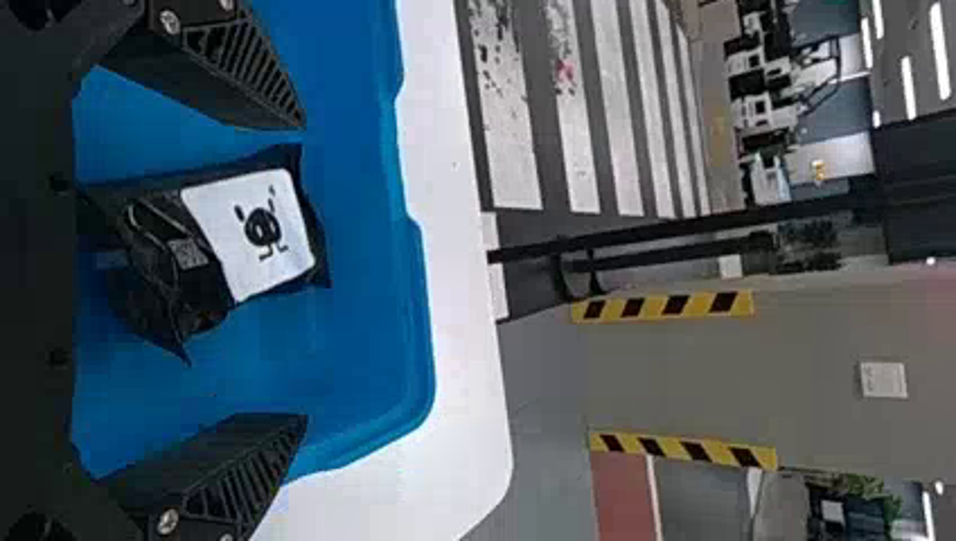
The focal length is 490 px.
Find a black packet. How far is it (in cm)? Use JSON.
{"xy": [161, 269], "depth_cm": 19.5}
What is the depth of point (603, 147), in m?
3.044
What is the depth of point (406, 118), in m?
0.410
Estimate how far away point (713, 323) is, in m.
2.014
